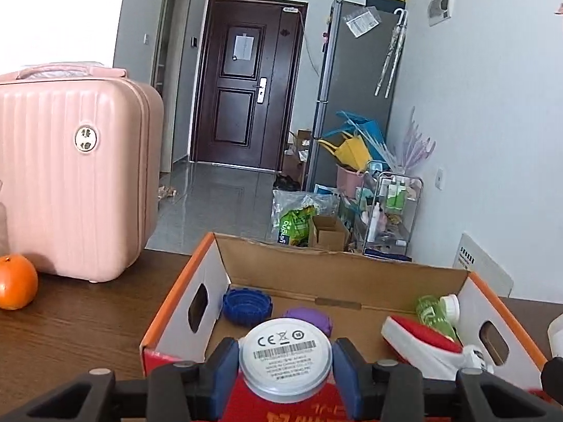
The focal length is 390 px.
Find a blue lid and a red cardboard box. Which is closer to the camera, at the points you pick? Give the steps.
Blue lid: at (247, 308), depth ≈ 40.1 cm
Red cardboard box: at (360, 291), depth ≈ 46.6 cm
Depths: 40.1 < 46.6
Closer: blue lid
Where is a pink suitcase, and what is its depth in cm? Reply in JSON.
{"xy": [69, 137], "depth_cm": 34.1}
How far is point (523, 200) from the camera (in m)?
1.044
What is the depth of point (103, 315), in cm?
37.7
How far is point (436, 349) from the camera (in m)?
0.288
